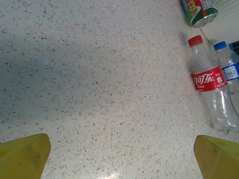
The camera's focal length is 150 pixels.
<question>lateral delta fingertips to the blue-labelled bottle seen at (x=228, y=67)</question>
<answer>Right: 301 mm.</answer>
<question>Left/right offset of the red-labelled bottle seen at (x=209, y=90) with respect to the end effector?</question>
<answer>Right: 199 mm.</answer>
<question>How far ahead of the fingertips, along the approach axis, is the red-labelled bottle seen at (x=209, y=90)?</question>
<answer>~228 mm.</answer>
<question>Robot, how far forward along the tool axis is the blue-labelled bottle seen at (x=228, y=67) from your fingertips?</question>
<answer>~328 mm.</answer>
